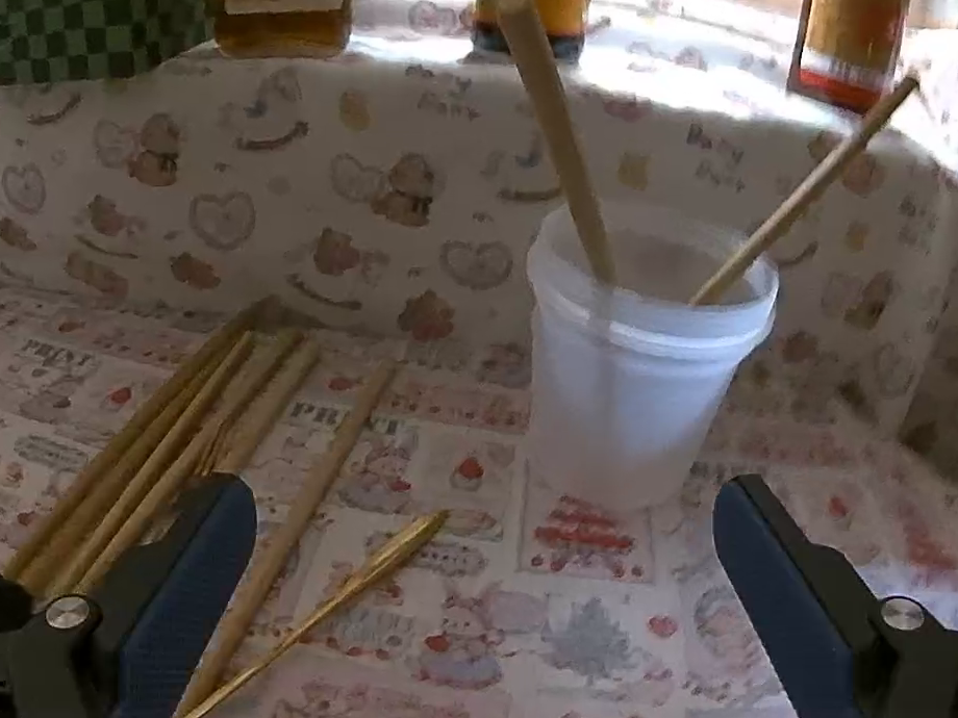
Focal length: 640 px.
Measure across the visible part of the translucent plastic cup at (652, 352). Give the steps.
Real span ≈ 12.9 cm
Opposite edges: (652, 206), (652, 503)
Span in pixels = 503 - 206 = 297 px
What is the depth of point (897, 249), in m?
0.299
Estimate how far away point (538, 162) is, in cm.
29.1
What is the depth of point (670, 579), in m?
0.224
